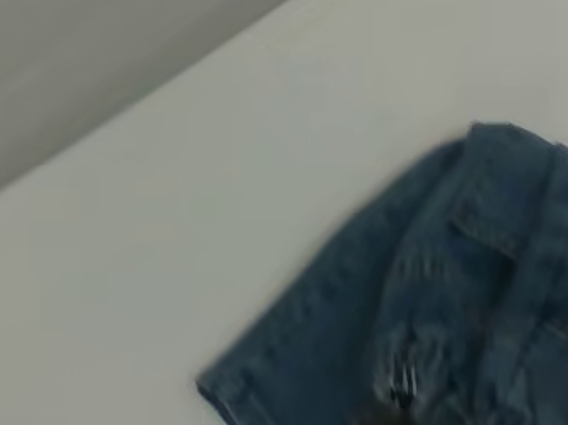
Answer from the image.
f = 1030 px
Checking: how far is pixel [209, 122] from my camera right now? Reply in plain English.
In camera coordinates, pixel [209, 122] has a depth of 73.3 cm.
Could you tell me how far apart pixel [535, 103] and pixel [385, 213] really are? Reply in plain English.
The direct distance between pixel [535, 103] and pixel [385, 213] works out to 14.3 cm.
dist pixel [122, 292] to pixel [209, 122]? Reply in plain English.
Pixel [209, 122] lies at a distance from pixel [122, 292] of about 14.1 cm.
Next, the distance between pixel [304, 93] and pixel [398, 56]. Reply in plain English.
distance from pixel [304, 93] to pixel [398, 56] is roughly 7.5 cm
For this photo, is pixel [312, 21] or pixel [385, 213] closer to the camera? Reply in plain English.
Pixel [312, 21] and pixel [385, 213] differ in depth, and the closer of them is pixel [385, 213].
